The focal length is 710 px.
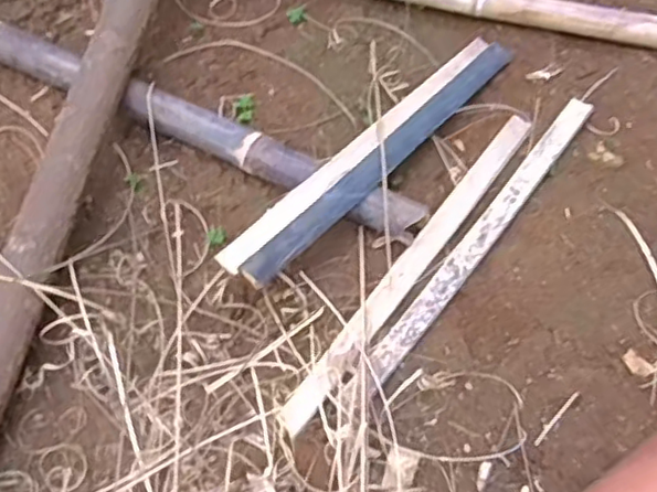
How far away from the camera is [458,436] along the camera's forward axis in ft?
2.21

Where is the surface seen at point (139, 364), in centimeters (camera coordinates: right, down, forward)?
(-19.1, 12.0, 71.9)

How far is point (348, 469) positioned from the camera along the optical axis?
645mm

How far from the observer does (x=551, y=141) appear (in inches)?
31.41

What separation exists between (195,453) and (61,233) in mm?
259

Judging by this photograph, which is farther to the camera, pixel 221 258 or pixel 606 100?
pixel 606 100

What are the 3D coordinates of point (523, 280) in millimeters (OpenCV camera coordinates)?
(205, 37, 744)

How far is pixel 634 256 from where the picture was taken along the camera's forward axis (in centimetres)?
74.8

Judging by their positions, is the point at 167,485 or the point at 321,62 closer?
the point at 167,485

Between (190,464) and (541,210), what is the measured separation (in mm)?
452

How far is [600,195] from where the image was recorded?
0.78 meters

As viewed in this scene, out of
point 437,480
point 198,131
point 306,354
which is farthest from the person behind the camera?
point 198,131

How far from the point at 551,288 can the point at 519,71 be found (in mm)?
284

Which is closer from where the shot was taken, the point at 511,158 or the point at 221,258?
the point at 221,258

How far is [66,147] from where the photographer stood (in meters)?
0.75

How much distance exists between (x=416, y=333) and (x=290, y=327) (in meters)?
0.13

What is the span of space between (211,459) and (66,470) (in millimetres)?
136

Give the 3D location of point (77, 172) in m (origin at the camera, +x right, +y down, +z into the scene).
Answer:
(-0.262, -0.077, 0.742)

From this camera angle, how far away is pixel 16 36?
85.4 centimetres

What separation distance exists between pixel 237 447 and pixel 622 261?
0.44 meters

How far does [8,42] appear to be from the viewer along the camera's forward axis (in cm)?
85.3

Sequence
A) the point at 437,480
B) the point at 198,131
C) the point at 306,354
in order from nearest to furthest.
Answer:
the point at 437,480, the point at 306,354, the point at 198,131

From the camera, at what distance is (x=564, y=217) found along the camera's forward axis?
77.3cm
